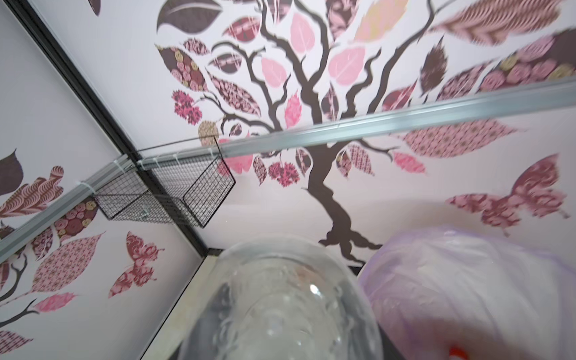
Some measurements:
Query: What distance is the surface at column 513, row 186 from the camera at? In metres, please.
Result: 0.428 metres
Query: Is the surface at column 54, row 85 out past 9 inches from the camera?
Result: yes
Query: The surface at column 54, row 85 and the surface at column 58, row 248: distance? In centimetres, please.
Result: 38.7 centimetres
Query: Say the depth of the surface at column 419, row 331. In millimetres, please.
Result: 446 millimetres
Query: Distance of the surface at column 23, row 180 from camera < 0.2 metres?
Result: no
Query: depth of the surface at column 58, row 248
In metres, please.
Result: 0.569 metres
